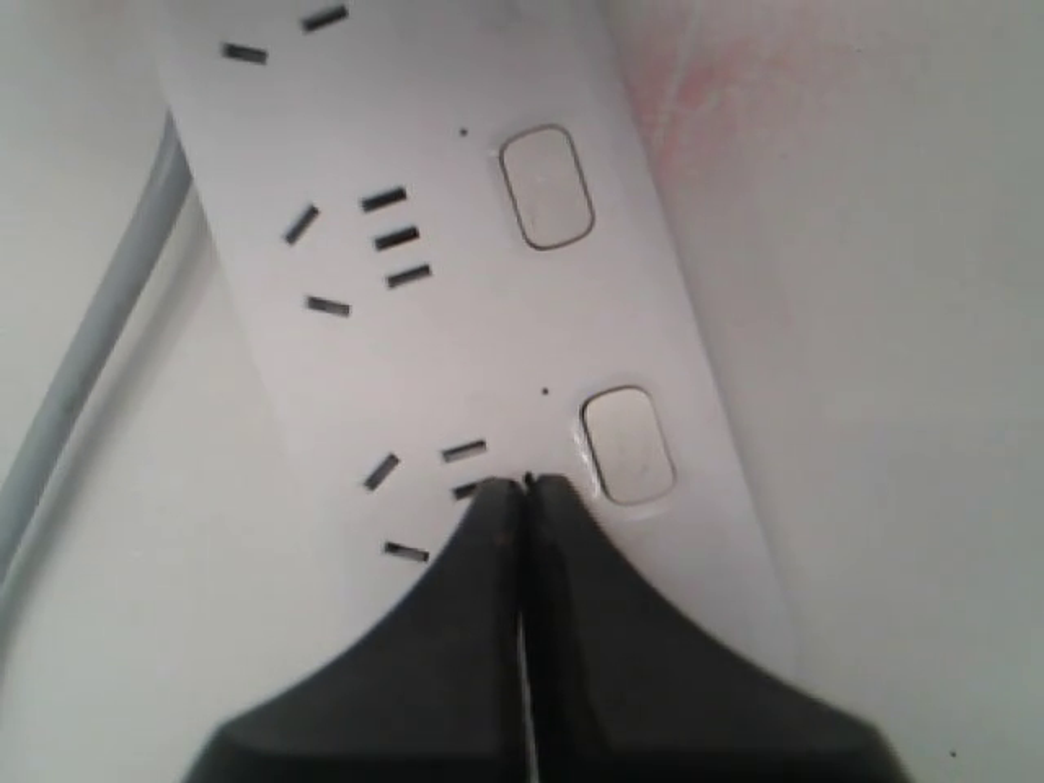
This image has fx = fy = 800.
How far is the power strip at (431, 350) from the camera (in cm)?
12.0
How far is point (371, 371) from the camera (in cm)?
12.0
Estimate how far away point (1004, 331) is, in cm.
13.2
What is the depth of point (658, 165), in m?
0.135
